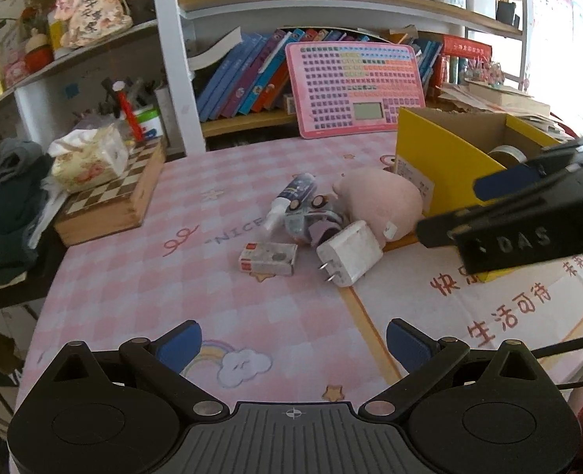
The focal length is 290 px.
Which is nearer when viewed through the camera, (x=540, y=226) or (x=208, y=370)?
(x=540, y=226)

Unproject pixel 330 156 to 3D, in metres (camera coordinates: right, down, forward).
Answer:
(0.069, -0.142, 0.501)

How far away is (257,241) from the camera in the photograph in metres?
0.333

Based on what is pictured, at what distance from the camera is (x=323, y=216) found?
28.7 cm

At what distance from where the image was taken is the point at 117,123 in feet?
1.654

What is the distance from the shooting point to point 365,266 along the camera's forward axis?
10.42 inches

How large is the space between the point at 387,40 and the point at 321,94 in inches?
9.52

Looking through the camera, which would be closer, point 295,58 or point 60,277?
point 60,277

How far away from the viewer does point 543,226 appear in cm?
7.0

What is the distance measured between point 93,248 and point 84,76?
25.04 inches

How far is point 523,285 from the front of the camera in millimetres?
241

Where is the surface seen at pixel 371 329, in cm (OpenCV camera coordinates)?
(6.7, 7.7, 23.1)

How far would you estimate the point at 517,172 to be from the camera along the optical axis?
0.504 feet

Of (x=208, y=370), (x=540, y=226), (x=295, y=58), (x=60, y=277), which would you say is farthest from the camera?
(x=295, y=58)

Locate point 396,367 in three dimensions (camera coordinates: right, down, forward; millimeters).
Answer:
(81, 100, 201)

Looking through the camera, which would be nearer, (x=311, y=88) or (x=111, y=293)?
(x=111, y=293)

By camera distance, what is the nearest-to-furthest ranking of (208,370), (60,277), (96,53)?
1. (208,370)
2. (60,277)
3. (96,53)

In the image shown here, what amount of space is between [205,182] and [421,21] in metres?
0.826

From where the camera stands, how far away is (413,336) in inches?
4.05

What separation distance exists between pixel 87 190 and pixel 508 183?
0.548m

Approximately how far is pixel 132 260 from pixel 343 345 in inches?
10.41

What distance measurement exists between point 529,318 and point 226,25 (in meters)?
0.871

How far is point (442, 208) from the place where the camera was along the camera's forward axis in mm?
306
